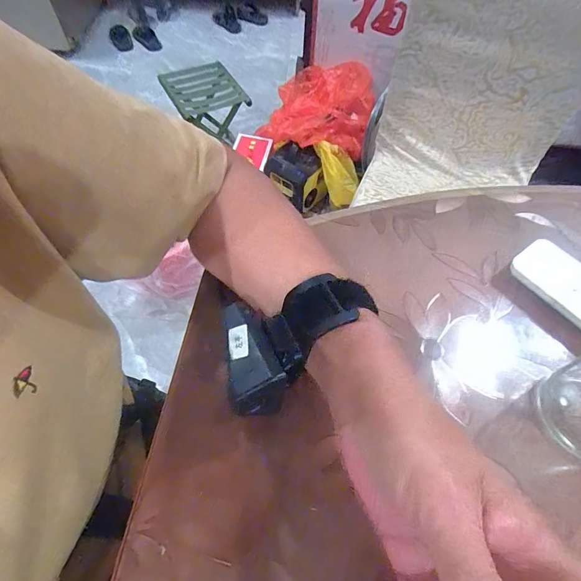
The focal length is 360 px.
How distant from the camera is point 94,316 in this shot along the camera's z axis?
0.277 meters

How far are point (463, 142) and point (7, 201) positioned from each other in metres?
0.913

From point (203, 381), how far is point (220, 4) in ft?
8.609

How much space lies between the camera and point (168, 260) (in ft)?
3.166

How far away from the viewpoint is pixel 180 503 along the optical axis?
219mm

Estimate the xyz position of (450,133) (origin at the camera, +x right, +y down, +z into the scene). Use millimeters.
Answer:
(367, -361, 833)

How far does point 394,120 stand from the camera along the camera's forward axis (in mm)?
866

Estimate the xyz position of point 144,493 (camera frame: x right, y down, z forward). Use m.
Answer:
(-0.089, 0.124, 0.221)

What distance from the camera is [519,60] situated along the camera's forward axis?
0.692 metres

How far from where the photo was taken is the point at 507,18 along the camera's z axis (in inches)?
25.05

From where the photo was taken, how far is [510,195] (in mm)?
370

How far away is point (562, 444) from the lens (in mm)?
241

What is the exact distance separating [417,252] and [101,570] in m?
0.385

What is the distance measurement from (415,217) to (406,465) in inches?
10.21

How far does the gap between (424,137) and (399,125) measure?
0.065 metres

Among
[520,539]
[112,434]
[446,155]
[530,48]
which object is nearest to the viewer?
[520,539]

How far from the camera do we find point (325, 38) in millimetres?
1277

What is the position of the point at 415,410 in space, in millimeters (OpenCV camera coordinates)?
(55, 53, 159)

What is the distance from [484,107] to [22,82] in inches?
33.94

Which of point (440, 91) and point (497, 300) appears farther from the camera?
point (440, 91)

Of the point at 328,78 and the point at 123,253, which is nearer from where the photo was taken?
the point at 123,253

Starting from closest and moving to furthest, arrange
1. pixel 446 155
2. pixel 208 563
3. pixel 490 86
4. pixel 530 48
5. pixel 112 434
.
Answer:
pixel 208 563 < pixel 112 434 < pixel 530 48 < pixel 490 86 < pixel 446 155

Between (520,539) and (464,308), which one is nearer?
(520,539)
